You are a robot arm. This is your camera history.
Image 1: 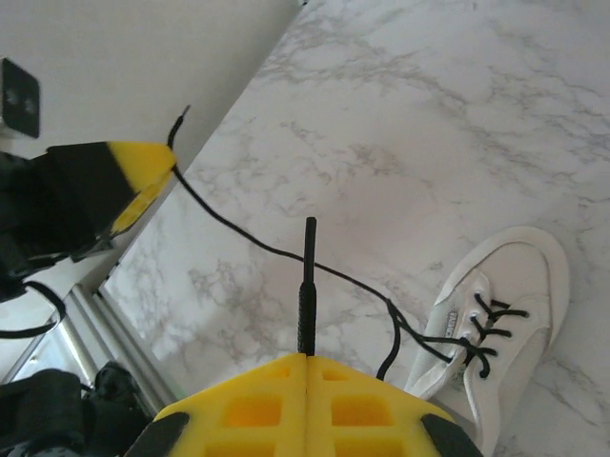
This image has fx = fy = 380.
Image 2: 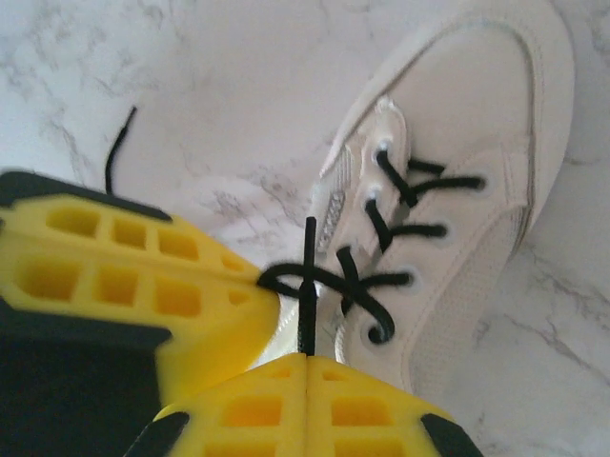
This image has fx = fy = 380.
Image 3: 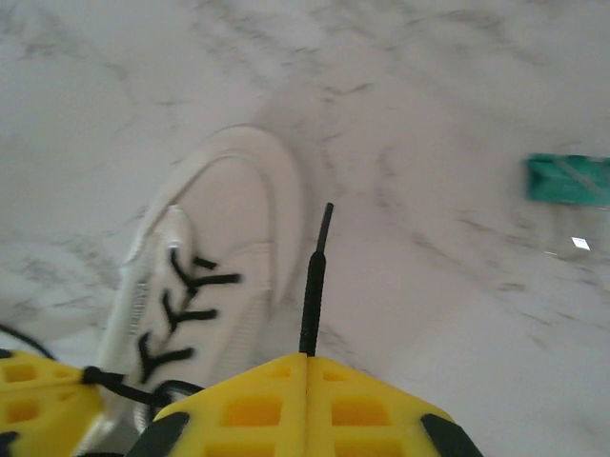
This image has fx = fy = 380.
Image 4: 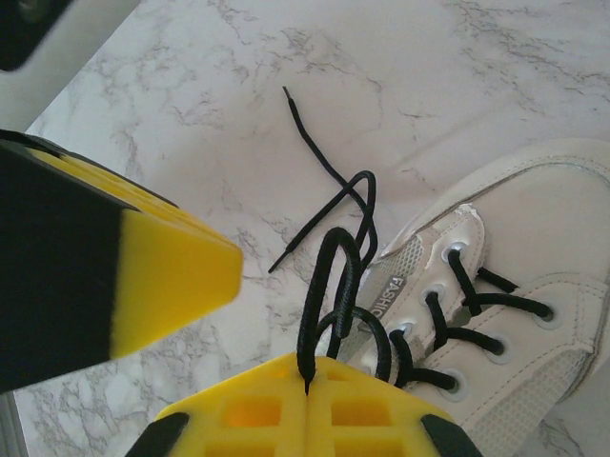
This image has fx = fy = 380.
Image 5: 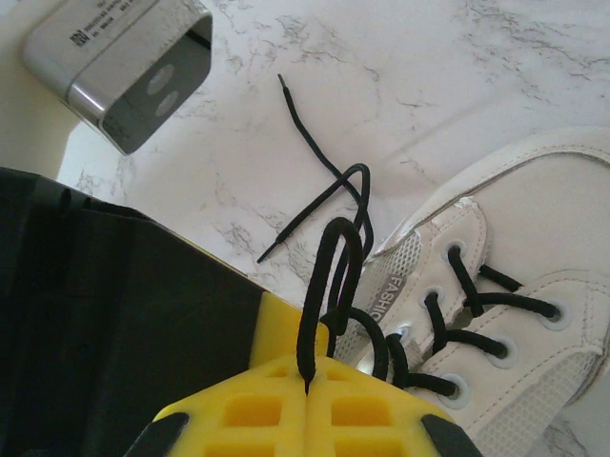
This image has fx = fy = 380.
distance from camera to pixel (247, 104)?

292 millimeters

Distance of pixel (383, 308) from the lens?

125 millimeters

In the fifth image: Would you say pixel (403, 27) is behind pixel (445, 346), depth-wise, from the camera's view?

yes

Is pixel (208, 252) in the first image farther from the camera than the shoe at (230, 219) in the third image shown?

yes

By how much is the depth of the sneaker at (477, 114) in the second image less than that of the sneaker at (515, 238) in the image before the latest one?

54 millimeters

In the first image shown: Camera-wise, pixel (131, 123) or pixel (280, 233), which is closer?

pixel (280, 233)

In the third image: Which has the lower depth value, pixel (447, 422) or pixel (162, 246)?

pixel (447, 422)

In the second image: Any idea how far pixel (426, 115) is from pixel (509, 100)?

26 millimeters

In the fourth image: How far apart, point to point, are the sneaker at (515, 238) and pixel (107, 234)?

175 millimeters

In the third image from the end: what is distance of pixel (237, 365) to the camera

175 millimeters

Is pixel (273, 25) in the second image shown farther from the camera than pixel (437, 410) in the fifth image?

yes

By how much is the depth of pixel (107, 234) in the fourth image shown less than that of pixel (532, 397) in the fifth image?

22 millimeters

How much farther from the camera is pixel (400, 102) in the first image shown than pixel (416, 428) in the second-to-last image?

418 millimeters

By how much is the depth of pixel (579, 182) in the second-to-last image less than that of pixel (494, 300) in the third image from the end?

37 millimeters

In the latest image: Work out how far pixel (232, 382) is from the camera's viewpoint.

76 millimeters

